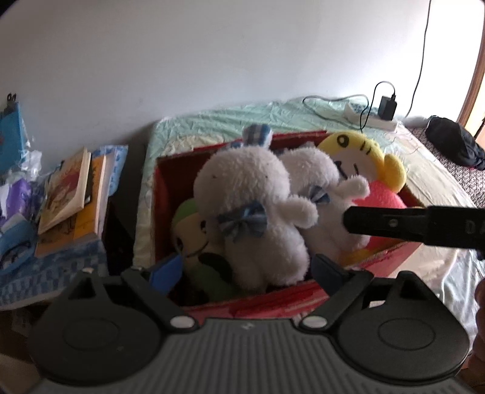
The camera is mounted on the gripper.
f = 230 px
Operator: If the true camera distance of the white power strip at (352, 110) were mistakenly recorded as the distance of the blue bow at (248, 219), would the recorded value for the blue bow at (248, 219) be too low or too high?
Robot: too high
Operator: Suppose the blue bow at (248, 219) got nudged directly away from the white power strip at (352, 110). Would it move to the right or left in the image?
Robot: left
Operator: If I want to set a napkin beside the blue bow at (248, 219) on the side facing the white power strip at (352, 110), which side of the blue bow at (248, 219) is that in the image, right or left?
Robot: right
